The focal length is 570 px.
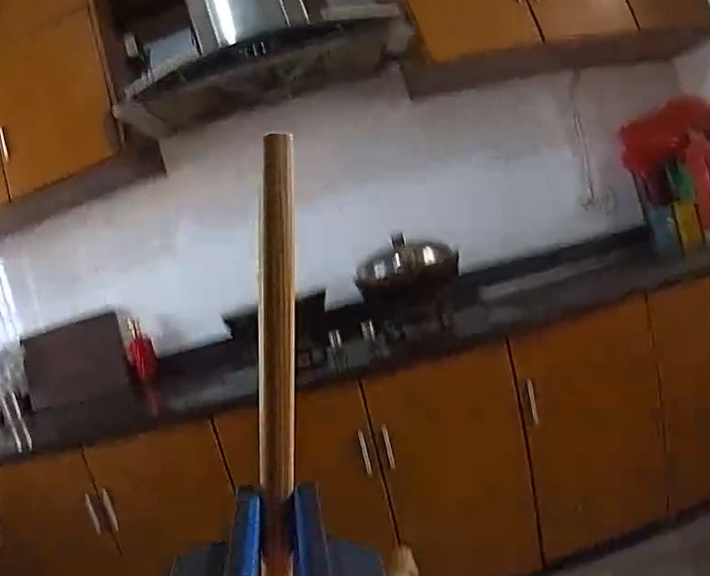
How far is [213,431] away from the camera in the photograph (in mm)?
1361

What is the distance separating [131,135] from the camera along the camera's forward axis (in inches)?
64.11

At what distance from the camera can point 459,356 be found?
1.371 metres

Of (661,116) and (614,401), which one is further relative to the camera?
(661,116)

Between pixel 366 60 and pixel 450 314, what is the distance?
0.857m

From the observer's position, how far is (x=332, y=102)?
1920 mm

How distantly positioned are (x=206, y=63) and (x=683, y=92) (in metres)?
1.794

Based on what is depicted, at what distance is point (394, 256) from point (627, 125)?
3.595ft

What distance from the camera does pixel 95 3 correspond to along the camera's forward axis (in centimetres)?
153.7

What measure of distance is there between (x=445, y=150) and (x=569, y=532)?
4.188ft

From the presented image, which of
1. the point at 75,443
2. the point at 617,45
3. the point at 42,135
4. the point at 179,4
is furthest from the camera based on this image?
the point at 179,4

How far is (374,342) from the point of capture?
146.9cm

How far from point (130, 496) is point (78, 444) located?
19.9 centimetres

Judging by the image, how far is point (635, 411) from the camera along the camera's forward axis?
1.389 meters

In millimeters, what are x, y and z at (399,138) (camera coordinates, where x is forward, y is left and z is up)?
(1925, -161, 515)

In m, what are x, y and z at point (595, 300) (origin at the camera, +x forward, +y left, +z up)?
(1.372, -0.614, -0.018)

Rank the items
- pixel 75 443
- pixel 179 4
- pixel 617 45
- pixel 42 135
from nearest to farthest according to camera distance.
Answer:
pixel 75 443
pixel 42 135
pixel 617 45
pixel 179 4

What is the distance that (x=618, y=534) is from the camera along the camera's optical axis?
1412mm

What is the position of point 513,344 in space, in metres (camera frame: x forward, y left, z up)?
(1.374, -0.392, -0.130)

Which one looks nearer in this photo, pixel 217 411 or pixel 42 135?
pixel 217 411

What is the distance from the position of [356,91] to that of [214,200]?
24.51 inches

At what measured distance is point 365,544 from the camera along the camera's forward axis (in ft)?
4.551

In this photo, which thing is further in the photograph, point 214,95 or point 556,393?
point 214,95
